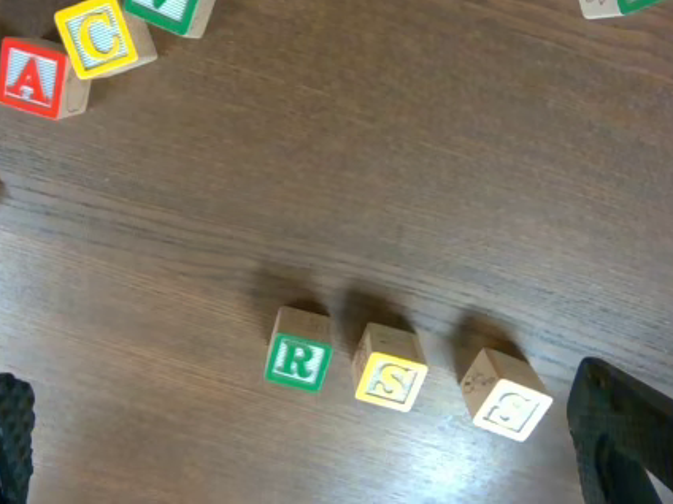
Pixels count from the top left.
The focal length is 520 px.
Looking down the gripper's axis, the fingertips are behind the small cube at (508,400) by 13 cm.
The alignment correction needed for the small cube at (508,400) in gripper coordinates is 12 cm right and 13 cm down.
